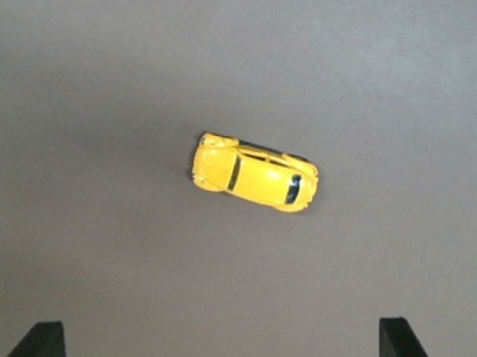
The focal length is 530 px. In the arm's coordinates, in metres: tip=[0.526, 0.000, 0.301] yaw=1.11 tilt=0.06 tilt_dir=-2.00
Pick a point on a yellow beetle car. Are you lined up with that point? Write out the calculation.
Yellow beetle car: pixel (253, 172)
Going straight down, the gripper lands at: (261, 168)
Offset right in the picture ≈ -0.006 m
Offset up in the picture ≈ -0.003 m
Picture right, in the arm's axes = (cos(yaw), sin(yaw)) = (cos(1.11), sin(1.11)) = (0.445, 0.896)
Picture up, in the arm's axes = (-sin(yaw), cos(yaw)) = (-0.896, 0.445)
Move = offset right × picture right + offset up × picture up = -0.006 × (0.445, 0.896) + (-0.003) × (-0.896, 0.445) = (0.000, -0.007) m
New position = tip + move = (0.526, 0.000) + (0.000, -0.007) = (0.526, -0.007) m
Length of the move = √(0.000² + (-0.007)²) = 0.007 m
Lined up (within 0.02 m)? 0.007 < 0.02, so yes
